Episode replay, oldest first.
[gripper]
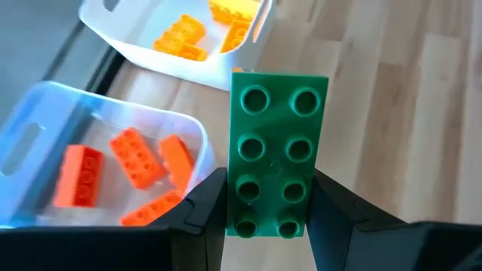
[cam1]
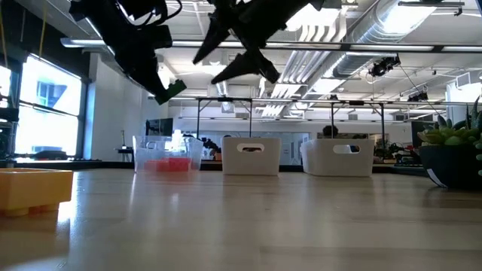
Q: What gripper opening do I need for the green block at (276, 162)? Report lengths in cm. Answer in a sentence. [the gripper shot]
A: Measured across, the green block at (276, 162) comes to 3.0 centimetres.
